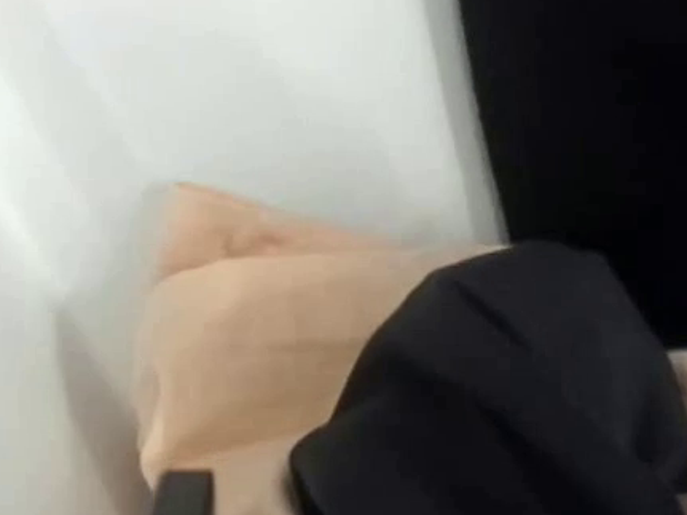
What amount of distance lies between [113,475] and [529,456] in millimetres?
122

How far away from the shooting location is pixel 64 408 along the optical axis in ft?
0.887

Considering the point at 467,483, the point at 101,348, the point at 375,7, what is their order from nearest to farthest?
the point at 467,483
the point at 375,7
the point at 101,348

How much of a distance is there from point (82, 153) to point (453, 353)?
0.401 feet

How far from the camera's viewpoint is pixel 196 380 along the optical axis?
0.799ft

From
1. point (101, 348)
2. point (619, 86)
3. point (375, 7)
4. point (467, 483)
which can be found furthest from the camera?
point (101, 348)

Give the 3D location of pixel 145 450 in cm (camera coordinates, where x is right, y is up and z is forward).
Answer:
(-4.2, -4.1, 24.2)

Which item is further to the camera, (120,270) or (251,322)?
(120,270)

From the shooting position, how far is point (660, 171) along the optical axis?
0.782 feet

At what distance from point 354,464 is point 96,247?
10.6cm

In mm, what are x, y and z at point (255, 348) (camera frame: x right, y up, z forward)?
(-18, -19, 244)

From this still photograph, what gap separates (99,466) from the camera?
268 millimetres

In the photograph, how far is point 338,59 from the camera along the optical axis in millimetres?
264

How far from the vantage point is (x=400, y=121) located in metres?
0.264

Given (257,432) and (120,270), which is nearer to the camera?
(257,432)

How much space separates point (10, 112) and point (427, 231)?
10.2 centimetres

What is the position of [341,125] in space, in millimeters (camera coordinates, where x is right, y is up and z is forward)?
(-1, 29, 267)

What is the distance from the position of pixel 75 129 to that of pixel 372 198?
0.072 meters

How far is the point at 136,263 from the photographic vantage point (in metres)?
0.280

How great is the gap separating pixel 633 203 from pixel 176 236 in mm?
100

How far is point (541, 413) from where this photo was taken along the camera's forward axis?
0.184 meters

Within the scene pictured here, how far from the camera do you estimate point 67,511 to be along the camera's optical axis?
250 millimetres

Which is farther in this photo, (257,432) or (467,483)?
(257,432)
